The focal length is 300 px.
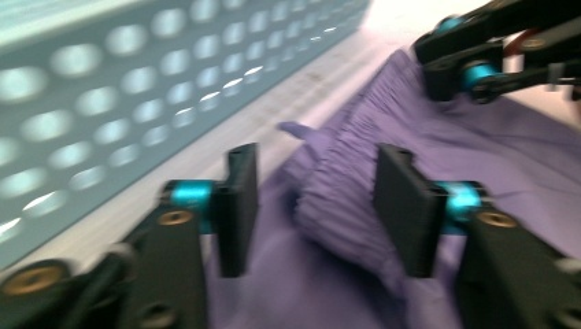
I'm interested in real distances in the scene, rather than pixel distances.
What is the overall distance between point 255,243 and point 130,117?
67mm

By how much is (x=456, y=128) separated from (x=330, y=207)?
4.41 inches

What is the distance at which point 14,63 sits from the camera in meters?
0.070

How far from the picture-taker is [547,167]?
173 millimetres

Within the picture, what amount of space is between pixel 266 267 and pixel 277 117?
0.090 meters

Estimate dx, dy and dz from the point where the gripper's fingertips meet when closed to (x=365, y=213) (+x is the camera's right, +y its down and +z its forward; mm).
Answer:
(16, 9, -13)

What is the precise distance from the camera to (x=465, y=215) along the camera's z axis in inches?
2.78

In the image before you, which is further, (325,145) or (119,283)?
(325,145)

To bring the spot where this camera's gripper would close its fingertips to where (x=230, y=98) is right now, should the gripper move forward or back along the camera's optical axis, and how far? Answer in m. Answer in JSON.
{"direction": "forward", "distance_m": 0.044}

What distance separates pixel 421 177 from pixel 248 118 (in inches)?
4.52

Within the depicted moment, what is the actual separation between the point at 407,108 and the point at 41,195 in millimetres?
168

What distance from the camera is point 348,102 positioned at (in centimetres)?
18.7

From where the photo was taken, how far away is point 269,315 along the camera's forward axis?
0.113m

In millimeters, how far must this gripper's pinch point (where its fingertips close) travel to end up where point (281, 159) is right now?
50

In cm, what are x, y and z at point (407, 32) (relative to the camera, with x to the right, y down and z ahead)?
(10.1, -11.4, 25.6)

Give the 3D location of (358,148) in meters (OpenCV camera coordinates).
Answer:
(0.029, -0.007, 0.129)

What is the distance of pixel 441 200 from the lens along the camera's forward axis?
7.0 centimetres

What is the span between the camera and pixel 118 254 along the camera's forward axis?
0.065m

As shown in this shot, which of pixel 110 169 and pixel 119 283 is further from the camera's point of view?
pixel 110 169

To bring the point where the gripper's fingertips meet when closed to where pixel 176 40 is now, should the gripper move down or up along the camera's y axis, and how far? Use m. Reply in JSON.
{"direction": "up", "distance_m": 0.051}

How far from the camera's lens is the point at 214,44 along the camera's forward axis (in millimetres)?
120

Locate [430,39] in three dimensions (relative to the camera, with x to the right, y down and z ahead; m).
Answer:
(0.082, -0.073, 0.173)

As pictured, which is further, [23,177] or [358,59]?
[358,59]

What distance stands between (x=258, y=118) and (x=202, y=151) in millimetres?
39

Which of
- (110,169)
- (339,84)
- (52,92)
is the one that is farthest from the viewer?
(339,84)

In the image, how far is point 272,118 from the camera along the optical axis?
0.577ft

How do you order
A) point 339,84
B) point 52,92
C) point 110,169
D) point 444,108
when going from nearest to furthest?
point 52,92
point 110,169
point 444,108
point 339,84
